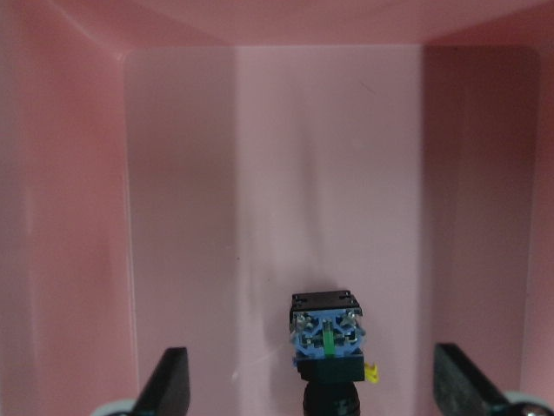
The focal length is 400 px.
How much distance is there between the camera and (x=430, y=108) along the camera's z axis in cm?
21.0

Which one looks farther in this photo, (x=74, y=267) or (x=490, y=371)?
(x=490, y=371)

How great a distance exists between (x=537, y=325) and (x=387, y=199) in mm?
105

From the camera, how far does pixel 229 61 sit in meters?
0.207

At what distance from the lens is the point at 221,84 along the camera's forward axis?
20.8 centimetres

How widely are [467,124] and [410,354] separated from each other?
0.127 meters

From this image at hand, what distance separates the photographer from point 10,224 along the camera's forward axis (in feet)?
0.417

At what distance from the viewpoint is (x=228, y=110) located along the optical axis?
0.686ft

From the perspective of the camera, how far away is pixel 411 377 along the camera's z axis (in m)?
0.222

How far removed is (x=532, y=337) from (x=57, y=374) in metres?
0.231

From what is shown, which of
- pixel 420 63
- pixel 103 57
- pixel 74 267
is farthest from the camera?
pixel 420 63

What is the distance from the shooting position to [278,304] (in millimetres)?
219

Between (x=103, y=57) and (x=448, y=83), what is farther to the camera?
(x=448, y=83)

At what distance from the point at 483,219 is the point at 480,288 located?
0.123 ft

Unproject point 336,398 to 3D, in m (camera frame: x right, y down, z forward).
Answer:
(0.028, 0.092, 0.194)

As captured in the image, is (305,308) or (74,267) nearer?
(74,267)

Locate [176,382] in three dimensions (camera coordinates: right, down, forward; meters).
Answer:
(-0.032, 0.056, 0.129)

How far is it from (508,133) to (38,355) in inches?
9.20

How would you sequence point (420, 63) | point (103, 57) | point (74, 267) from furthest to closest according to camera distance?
point (420, 63)
point (103, 57)
point (74, 267)

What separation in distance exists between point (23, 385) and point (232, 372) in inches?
4.38

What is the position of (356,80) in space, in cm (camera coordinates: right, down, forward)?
(4.1, -6.6, 20.9)

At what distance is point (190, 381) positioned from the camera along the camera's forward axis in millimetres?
221

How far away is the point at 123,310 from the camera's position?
20.8 cm
